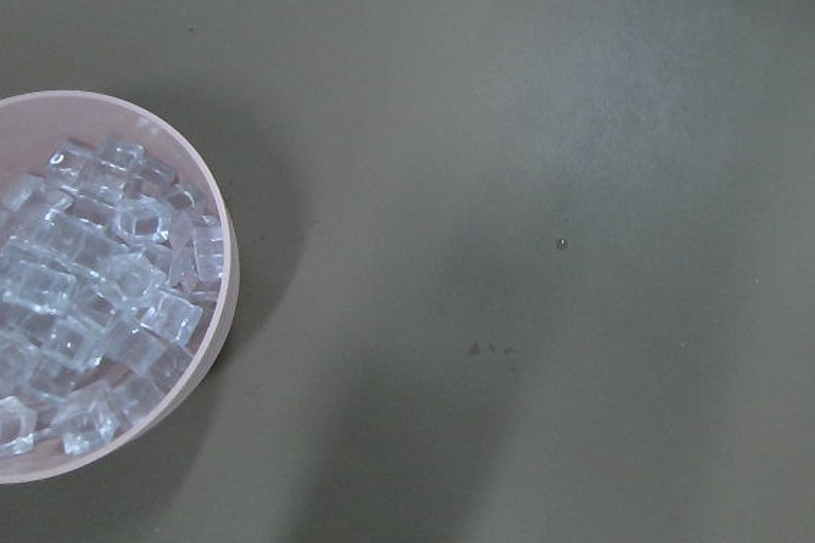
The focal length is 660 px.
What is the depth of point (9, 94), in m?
0.465
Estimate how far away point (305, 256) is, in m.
0.432
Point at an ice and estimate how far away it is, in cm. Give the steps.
Location: (17, 418)
Endpoints: (17, 398), (17, 453)
Size in pixels = 453 - 398 = 55 px
Actual size ≈ 2.8 cm
Distance from the camera = focal length * actual size / size in pixels = 660 * 2.8 / 55 = 33.6 cm
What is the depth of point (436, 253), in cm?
43.1
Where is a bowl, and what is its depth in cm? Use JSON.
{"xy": [43, 118], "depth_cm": 37.3}
